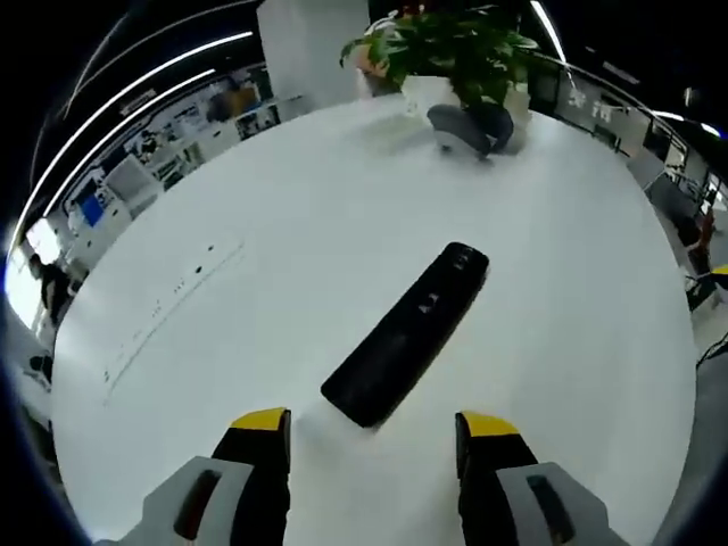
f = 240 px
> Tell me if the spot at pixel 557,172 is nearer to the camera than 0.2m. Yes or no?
no
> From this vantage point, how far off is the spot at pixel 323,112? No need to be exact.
0.68m
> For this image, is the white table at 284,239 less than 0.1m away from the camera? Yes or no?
no
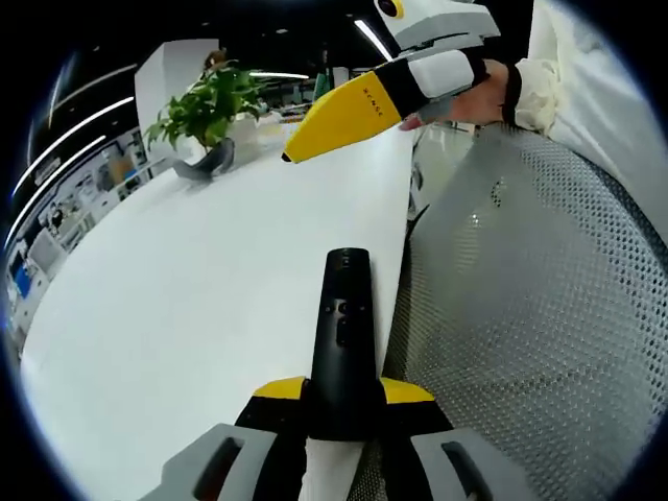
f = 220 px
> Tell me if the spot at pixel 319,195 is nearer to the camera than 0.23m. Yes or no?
no
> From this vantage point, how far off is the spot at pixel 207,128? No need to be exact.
0.42m
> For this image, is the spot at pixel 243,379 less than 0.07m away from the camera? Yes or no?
no
